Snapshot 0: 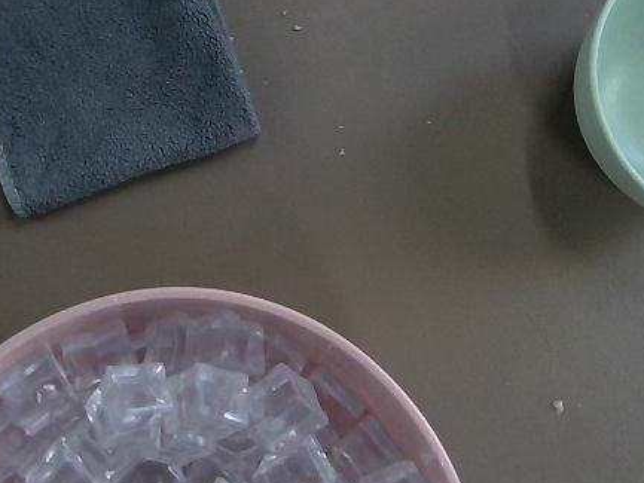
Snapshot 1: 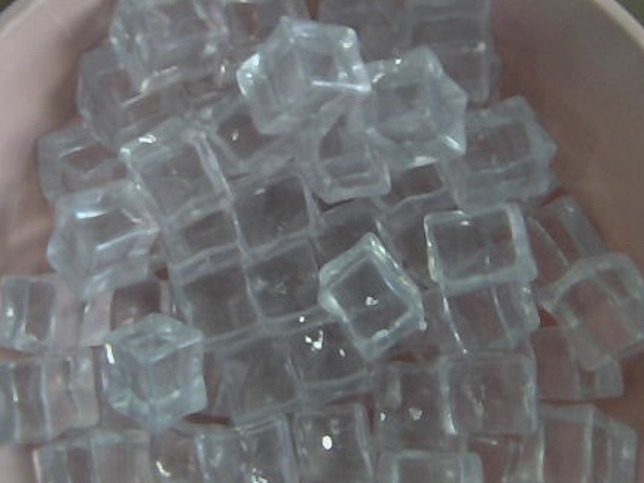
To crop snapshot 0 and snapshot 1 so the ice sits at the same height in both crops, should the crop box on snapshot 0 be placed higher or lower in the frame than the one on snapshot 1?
lower
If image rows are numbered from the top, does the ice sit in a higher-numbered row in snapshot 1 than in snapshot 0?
no
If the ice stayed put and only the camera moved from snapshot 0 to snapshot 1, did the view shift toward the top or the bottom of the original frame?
the bottom
